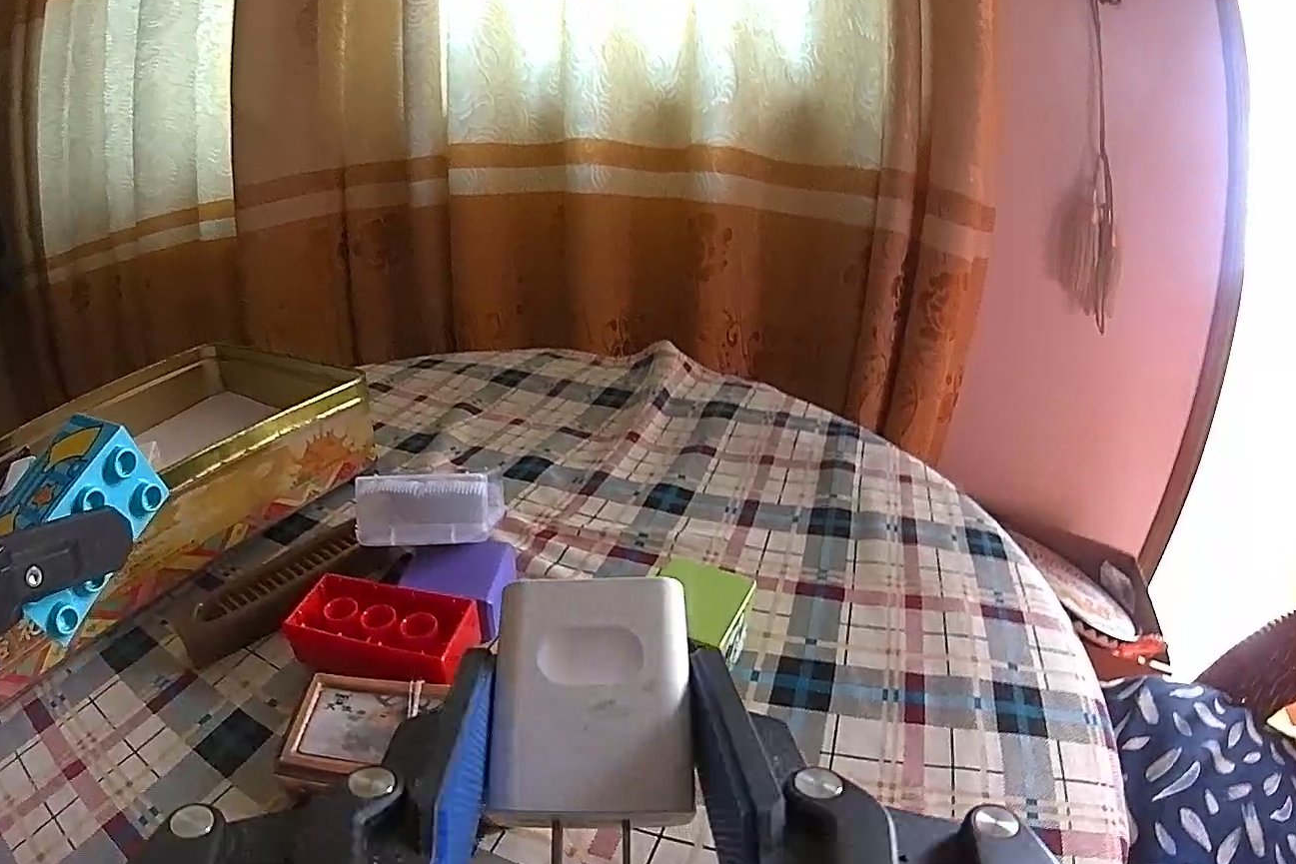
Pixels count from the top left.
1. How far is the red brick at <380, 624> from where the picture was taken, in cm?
Around 20.2 centimeters.
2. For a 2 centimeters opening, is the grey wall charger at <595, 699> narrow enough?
no
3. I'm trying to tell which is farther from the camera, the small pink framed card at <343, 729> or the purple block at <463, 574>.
The purple block, it's more distant.
